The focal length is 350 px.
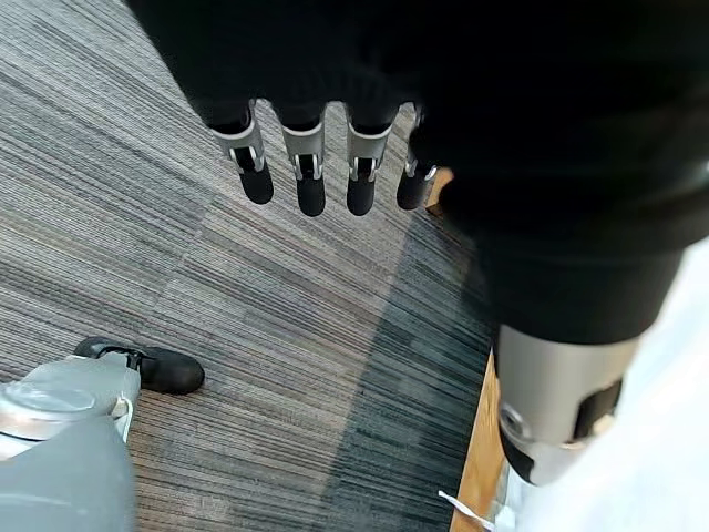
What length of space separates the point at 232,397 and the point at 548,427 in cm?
65.4

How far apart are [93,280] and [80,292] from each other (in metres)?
0.025

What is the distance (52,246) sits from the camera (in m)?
0.539

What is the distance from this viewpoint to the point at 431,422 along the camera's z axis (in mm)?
832

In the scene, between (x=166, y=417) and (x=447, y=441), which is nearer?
(x=166, y=417)

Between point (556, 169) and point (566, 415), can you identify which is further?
point (566, 415)

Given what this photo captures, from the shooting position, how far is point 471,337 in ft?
2.957

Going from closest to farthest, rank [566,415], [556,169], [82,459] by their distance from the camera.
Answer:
[556,169]
[566,415]
[82,459]

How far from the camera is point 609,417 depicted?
0.233 ft

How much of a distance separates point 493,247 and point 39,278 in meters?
0.696

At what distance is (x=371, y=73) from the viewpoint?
60mm

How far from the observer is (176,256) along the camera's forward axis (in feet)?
2.016

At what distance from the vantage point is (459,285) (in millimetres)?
894

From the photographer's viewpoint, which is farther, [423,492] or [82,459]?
[423,492]

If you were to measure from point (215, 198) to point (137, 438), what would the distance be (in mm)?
431

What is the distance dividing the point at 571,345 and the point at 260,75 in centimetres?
7.7

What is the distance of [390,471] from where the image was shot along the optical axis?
0.774 metres

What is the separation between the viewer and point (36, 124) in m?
0.538

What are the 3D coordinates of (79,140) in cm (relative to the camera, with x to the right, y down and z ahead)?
(-45.9, -23.6, 56.2)

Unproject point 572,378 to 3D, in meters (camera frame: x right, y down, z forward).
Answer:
(0.039, 0.017, 0.066)

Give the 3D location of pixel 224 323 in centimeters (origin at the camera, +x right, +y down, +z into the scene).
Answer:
(-25.5, 6.9, 64.2)

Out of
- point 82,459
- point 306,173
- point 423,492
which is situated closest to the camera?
point 306,173
